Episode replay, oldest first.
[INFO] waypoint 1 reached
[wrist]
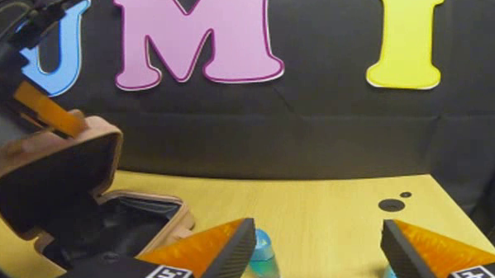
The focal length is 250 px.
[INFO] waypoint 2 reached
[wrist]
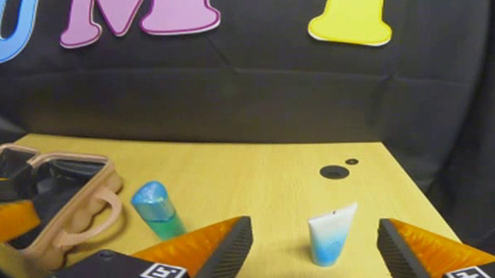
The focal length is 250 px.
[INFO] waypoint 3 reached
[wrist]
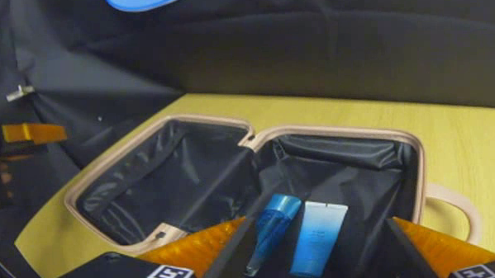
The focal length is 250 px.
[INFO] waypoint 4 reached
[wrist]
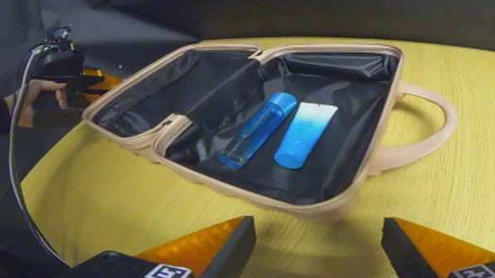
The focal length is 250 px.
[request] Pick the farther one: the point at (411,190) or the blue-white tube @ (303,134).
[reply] The blue-white tube @ (303,134).
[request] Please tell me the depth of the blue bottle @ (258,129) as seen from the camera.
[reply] 0.339 metres.
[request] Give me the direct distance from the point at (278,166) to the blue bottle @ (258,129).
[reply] 0.066 metres.
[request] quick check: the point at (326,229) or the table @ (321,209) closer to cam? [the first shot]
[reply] The point at (326,229).
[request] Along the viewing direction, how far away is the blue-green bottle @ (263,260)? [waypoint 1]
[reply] 0.237 metres.
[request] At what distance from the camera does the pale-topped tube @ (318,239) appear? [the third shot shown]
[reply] 0.249 metres.
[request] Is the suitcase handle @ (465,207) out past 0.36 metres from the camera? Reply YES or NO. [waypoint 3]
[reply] NO.
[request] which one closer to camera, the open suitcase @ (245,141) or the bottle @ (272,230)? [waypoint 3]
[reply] The bottle.
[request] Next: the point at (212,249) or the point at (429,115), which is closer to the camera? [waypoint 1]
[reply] The point at (212,249).
